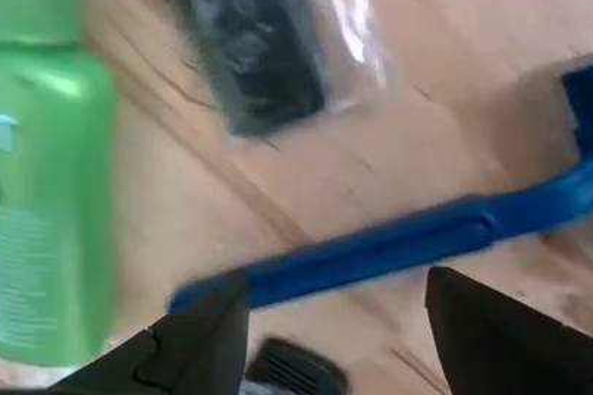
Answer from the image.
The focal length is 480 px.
Prompt: Seen from the camera, in which direction would pushing the wrapped black comb near <248, 27> sideways never bring it nearer to the blue razor near <439, 232>: right or left?
Response: Left.

Prompt: Quick one: tapping the blue razor near <439, 232> to move it nearer the wrapped black comb near <248, 27>. right or left side, as seen in the image?
Response: Right.

